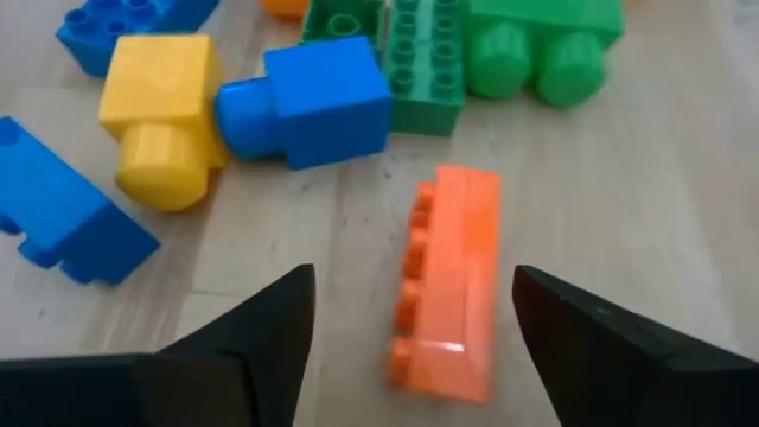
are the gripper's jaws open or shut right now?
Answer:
open
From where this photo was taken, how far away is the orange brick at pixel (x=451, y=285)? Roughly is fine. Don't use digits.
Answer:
Four inches.
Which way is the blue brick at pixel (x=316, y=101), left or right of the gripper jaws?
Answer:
Left.
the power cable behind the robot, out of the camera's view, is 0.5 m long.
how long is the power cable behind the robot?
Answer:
0.5 m
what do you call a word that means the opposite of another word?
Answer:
it's called an antonym.
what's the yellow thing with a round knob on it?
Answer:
it's a chunky plastic toy building block.
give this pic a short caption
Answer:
gripper over colorful toy bricks
